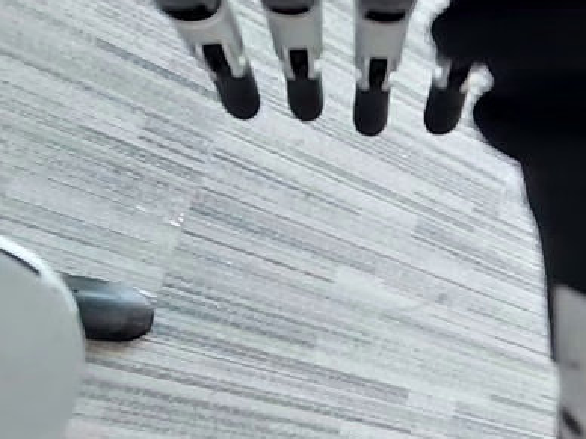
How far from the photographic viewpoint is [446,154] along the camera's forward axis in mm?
690

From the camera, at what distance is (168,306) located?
572 mm

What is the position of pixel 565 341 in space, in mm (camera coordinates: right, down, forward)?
(48, 21, 74)

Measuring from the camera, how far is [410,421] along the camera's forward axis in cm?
62.9

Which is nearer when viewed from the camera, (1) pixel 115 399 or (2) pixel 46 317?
(2) pixel 46 317

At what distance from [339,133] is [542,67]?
613mm

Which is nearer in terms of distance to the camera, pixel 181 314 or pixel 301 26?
pixel 301 26

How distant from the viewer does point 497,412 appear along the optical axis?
0.664 metres

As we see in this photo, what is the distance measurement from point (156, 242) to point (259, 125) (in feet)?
0.655

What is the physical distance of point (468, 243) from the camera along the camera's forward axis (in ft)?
2.240

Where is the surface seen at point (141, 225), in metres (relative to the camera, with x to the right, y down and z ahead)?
(-0.179, 0.008, 0.573)

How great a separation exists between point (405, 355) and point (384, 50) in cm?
56.5

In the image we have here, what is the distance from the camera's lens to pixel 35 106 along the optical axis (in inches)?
22.03

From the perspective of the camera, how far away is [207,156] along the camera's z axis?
1.975 ft

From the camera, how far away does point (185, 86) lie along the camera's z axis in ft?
1.986

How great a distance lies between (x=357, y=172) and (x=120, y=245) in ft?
1.051

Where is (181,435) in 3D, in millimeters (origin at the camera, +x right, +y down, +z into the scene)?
(-131, 260, 558)

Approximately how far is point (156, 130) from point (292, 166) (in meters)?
0.173

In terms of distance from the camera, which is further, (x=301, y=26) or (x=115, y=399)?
(x=115, y=399)

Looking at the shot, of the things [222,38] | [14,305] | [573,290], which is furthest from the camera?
[14,305]

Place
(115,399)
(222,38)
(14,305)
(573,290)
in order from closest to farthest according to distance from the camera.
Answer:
(573,290) < (222,38) < (14,305) < (115,399)

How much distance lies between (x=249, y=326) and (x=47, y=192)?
27.6 centimetres

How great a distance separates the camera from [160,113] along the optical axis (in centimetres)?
59.3
